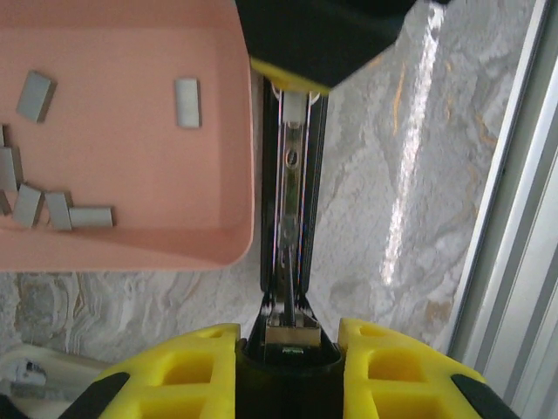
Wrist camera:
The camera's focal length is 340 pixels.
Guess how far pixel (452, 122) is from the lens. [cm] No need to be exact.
20
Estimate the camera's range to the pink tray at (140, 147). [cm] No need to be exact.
20
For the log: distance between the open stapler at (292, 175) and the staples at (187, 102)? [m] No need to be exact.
0.07
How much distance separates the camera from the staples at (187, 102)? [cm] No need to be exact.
19
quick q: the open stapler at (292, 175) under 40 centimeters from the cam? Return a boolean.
true
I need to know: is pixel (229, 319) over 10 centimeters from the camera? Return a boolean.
true
